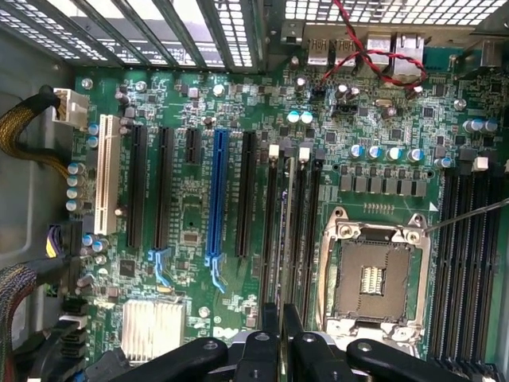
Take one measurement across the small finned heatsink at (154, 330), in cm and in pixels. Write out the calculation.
Actual size ≈ 4.5 cm
Edges: (122, 329), (184, 332)
Size in the image = √((184 - 122)² + (332 - 329)²) = 62 px
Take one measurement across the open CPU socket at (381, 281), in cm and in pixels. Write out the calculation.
Actual size ≈ 7.8 cm
Edges: (318, 276), (426, 286)
Size in the image = √((426 - 318)² + (286 - 276)²) = 108 px
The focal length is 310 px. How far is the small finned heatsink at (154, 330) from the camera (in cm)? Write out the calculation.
Depth = focal length · actual size / size in the image = 310 · 4.5 / 62 = 22.5 cm
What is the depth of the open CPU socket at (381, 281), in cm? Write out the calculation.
Depth = focal length · actual size / size in the image = 310 · 7.8 / 108 = 22.4 cm
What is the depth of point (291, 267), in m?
0.229
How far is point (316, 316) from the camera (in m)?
0.230
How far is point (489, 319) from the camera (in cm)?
22.0
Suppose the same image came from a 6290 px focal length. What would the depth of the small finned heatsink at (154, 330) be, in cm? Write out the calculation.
Depth = focal length · actual size / size in the image = 6290 · 4.5 / 62 = 456.5 cm
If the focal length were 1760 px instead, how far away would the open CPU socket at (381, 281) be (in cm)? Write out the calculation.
Depth = focal length · actual size / size in the image = 1760 · 7.8 / 108 = 127.1 cm
